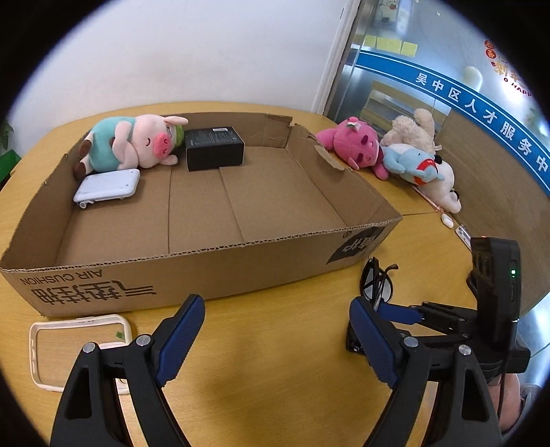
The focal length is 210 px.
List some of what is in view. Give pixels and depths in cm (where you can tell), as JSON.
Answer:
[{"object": "cream phone case", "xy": [32, 340]}, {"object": "black carton", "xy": [213, 148], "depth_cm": 31.0}, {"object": "pink plush", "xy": [354, 144], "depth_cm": 45.7}, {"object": "pig plush", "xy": [137, 144], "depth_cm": 25.1}]

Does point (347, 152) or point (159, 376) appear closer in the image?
point (159, 376)

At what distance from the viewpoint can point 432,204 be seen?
510 mm

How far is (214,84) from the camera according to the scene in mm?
680

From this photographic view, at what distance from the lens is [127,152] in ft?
0.80

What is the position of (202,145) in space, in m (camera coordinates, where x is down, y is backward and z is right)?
(-0.149, -0.302, -0.119)

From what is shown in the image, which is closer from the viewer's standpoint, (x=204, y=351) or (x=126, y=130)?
(x=204, y=351)

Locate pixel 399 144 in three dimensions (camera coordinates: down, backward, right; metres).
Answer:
(-0.274, -0.497, 0.361)

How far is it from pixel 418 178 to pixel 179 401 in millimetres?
621

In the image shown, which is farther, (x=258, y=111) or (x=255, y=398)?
(x=258, y=111)

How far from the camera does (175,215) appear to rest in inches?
9.81

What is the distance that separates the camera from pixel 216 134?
0.34m

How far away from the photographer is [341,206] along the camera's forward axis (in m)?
0.32

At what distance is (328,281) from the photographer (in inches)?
9.55

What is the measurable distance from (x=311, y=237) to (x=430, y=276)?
28.3 centimetres

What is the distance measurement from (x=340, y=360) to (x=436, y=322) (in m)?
0.11

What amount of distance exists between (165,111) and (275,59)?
52.7cm

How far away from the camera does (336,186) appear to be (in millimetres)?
328
